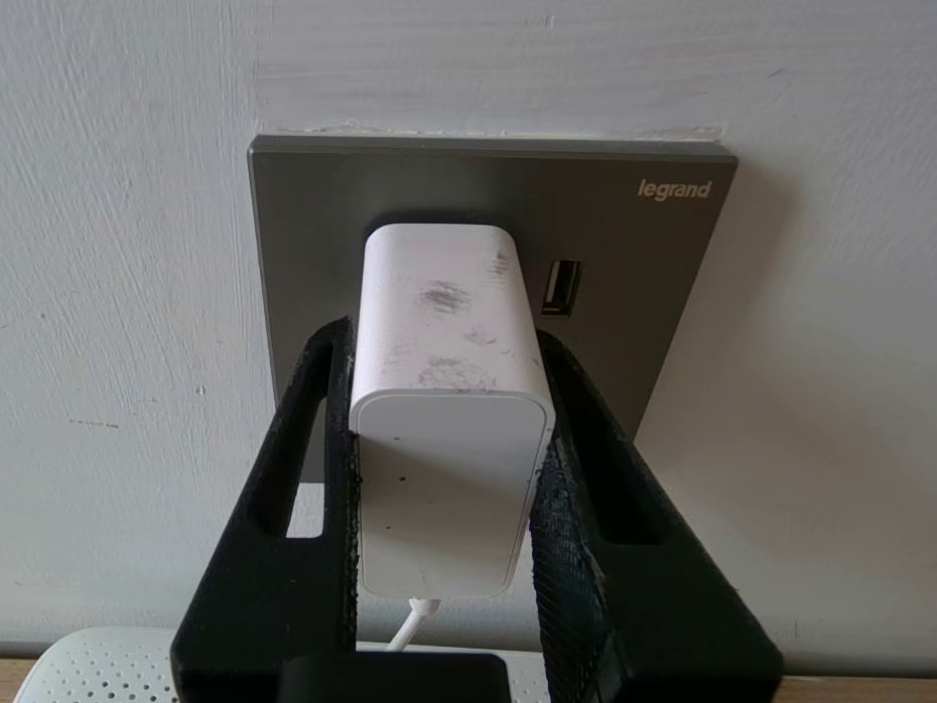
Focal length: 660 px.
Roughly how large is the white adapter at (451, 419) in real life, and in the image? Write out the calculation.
Actual size ≈ 6.8 cm
Opposite edges: (451, 225), (451, 596)
Apparent size = 596 - 225 = 371 px
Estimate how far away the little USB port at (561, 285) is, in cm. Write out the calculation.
Actual size ≈ 1.2 cm
Opposite edges: (554, 316), (567, 260)
Apparent size = √((567 - 554)² + (316 - 260)²) = 57 px
Distance = focal length × actual size / apparent size = 660 × 1.2 / 57 = 13.9 cm
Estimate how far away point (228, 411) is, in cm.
16.4
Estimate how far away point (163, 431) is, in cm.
16.9
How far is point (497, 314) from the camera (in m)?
0.102
